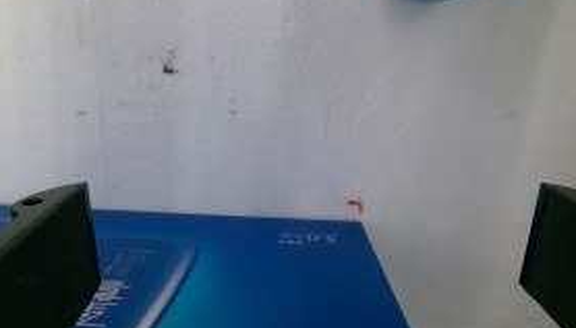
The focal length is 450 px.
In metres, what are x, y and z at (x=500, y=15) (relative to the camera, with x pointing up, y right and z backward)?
(0.079, 0.114, -0.250)

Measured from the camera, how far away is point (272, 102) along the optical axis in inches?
10.03

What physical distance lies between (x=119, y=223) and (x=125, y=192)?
0.02m

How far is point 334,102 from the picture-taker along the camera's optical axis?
256mm

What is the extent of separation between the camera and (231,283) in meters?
0.19

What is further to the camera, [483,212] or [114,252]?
[483,212]

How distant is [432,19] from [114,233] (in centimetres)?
20.3

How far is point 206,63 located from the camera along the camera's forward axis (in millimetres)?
248

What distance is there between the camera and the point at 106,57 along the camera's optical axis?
0.24 meters

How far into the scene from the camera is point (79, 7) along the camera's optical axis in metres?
0.24

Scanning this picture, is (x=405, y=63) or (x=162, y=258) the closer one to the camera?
(x=162, y=258)

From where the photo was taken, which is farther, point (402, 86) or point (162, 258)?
point (402, 86)

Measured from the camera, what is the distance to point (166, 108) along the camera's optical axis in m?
0.25

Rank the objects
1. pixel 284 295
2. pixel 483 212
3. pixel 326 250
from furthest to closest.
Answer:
pixel 483 212 > pixel 326 250 > pixel 284 295

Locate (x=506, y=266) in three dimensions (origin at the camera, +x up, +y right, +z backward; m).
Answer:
(-0.065, 0.137, -0.284)

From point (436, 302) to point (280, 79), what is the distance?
171 millimetres

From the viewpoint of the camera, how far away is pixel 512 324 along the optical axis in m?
0.29

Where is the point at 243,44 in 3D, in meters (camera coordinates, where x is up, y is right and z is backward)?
(0.064, -0.024, -0.247)

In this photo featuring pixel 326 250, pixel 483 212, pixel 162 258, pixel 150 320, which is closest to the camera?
pixel 150 320

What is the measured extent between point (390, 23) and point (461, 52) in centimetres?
4.3

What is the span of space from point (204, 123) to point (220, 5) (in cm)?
6.4

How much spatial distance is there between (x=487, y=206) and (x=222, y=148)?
162mm

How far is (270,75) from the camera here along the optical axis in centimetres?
25.1
